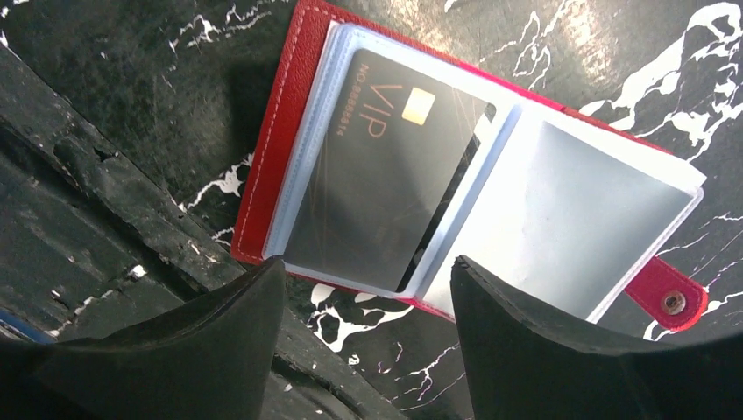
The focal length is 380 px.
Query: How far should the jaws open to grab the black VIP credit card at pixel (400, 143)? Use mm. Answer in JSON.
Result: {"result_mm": 52}
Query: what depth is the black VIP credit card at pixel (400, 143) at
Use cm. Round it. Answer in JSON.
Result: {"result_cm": 14}
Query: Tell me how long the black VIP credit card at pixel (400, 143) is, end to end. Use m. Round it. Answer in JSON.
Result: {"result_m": 0.08}
